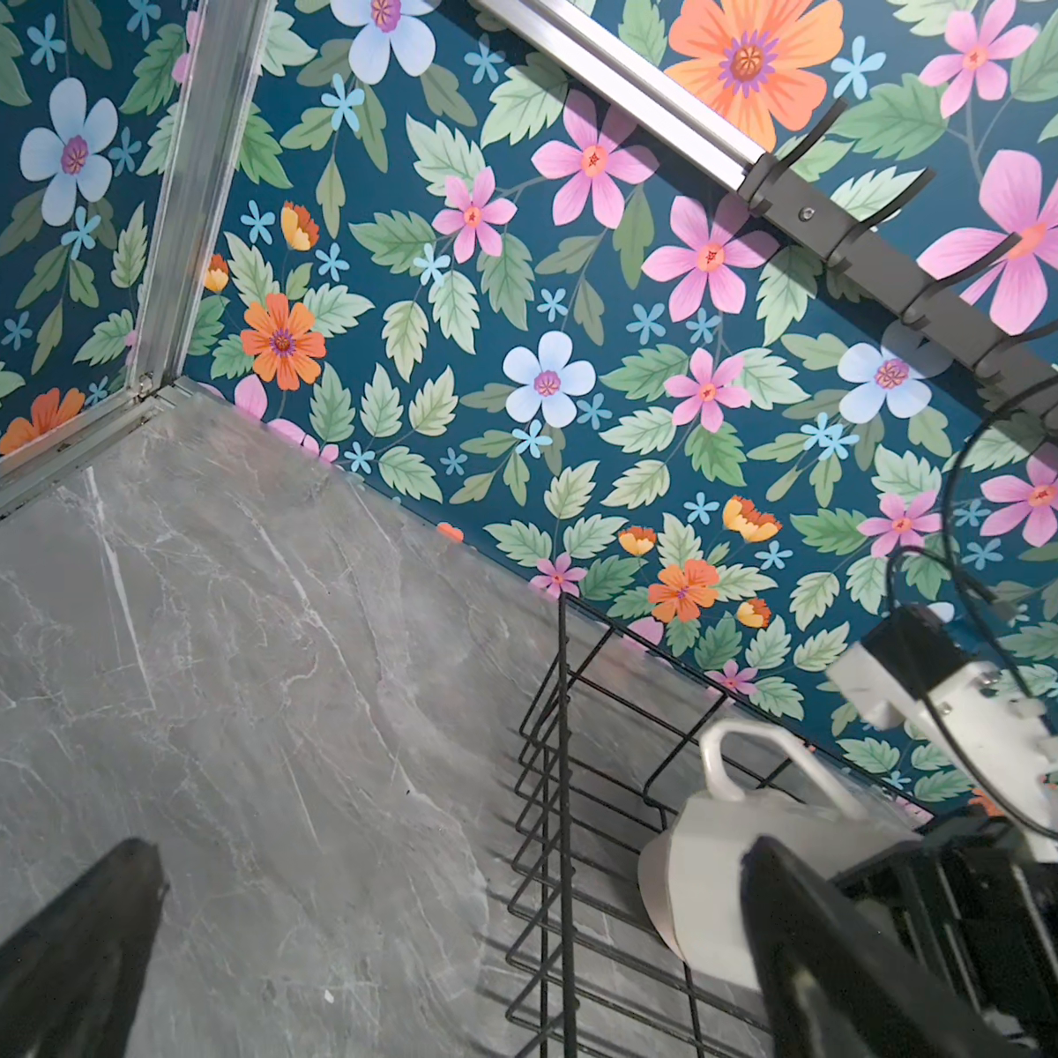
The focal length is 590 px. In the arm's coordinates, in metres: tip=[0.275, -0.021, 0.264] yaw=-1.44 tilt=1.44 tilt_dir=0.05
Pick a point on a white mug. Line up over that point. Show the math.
White mug: pixel (690, 861)
Where the gripper would land: below the picture
Gap right in the picture: about 0.253 m
Gap up in the picture: about 0.133 m
Picture right, in the arm's axes = (cos(yaw), sin(yaw)) = (cos(-1.44), sin(-1.44)) = (0.130, -0.991)
Picture up, in the arm's axes = (-sin(yaw), cos(yaw)) = (0.991, 0.130)
Move = gap right * picture right + gap up * picture up = 0.253 * (0.130, -0.991) + 0.133 * (0.991, 0.130) = (0.165, -0.233) m
Goal = tip + move = (0.275, -0.021) + (0.165, -0.233) = (0.440, -0.254) m
Length of the move = sqrt(0.165^2 + (-0.233)^2) = 0.286 m
Lined up to begin with (within 0.02 m)? 0.286 >= 0.02, so no
